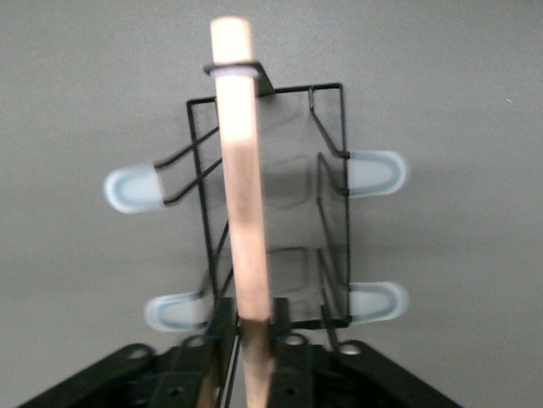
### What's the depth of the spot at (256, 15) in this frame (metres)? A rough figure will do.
0.26m

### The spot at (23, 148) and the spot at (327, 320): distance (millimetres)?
320mm

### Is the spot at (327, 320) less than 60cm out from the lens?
Yep

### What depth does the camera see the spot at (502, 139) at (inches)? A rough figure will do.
11in

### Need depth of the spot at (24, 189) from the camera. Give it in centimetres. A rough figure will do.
30cm

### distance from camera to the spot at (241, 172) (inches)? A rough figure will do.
5in

